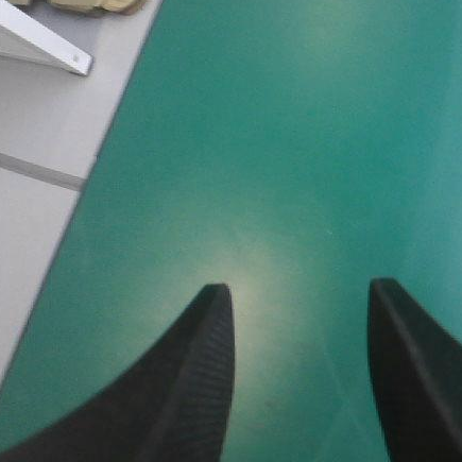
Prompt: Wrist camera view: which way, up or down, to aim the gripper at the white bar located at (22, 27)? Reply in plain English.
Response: As shown by the wrist cam, the gripper reaches the white bar located at (22, 27) in aim by moving up.

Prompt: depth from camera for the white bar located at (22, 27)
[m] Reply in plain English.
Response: The distance between the lens and the white bar located at (22, 27) is 0.286 metres.

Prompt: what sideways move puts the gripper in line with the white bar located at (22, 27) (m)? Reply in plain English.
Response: Seen from the wrist camera, the white bar located at (22, 27) is offset from the fingertips by 0.146 metres to the left.

